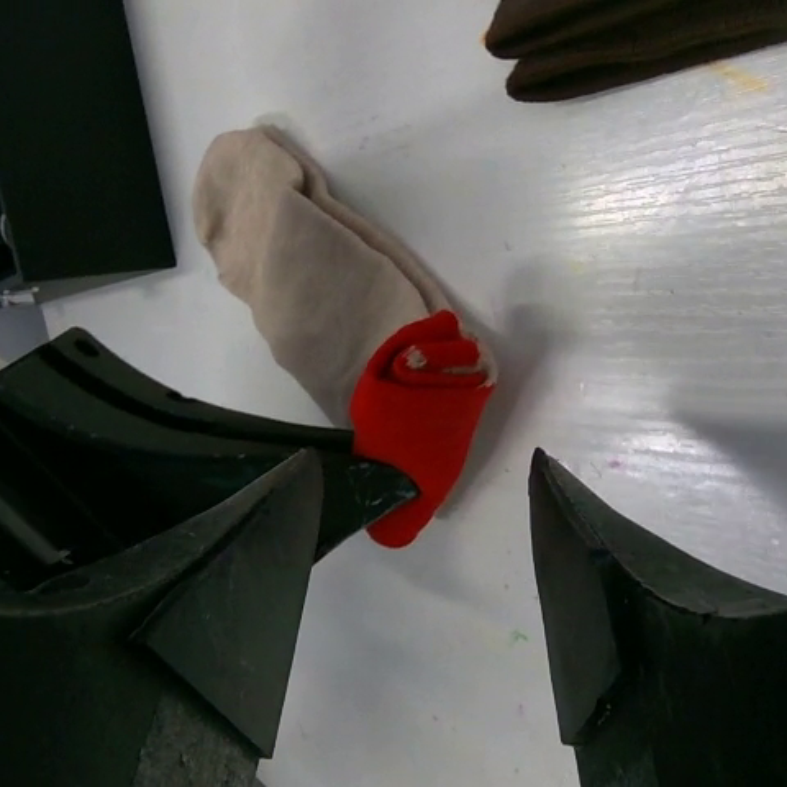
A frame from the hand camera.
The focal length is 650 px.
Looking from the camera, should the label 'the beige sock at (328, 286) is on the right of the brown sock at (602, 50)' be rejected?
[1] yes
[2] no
1
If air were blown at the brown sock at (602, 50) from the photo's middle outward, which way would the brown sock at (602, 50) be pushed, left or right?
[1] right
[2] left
1
